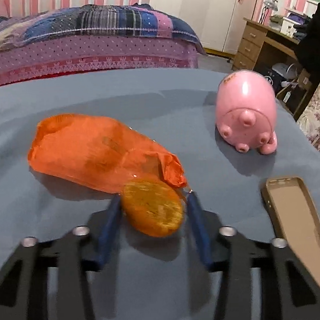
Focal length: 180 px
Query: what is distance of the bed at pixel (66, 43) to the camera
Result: 705 millimeters
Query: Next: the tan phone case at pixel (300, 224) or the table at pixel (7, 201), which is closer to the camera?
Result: the table
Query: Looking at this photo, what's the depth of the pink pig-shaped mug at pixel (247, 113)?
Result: 154 millimeters
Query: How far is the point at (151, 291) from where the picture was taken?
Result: 92 millimeters
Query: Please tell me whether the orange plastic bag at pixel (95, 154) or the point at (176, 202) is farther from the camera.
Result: the orange plastic bag at pixel (95, 154)
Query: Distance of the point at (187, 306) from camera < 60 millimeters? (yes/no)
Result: no
